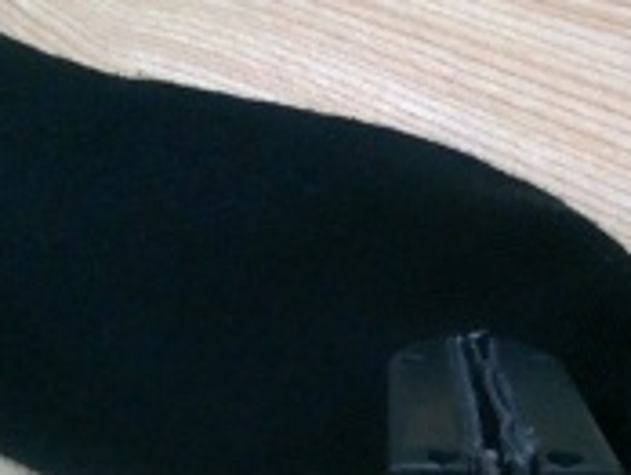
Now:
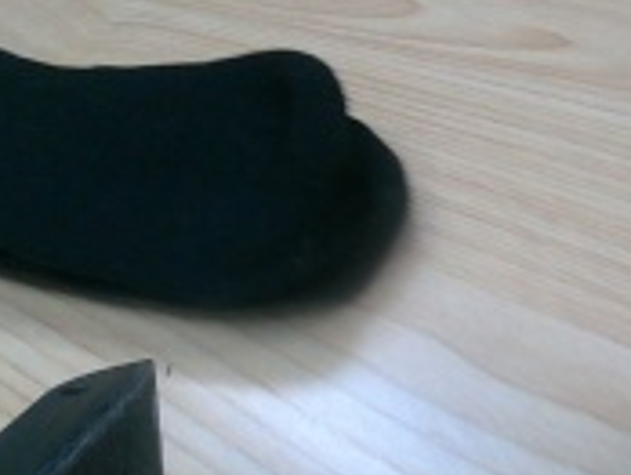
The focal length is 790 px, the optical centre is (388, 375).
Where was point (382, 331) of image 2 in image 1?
out of view
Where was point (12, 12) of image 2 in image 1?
out of view
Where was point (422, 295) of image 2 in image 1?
out of view
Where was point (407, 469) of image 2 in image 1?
out of view
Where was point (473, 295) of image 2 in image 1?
out of view
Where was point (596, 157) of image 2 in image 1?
out of view
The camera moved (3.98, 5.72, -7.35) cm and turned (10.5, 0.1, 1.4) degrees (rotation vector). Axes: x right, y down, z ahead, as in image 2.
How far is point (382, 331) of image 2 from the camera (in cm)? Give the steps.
In image 1: out of view, so can't triangulate
Estimated depth ≈ 16.9 cm
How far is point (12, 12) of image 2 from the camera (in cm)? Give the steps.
In image 1: out of view, so can't triangulate
Estimated depth ≈ 26.8 cm
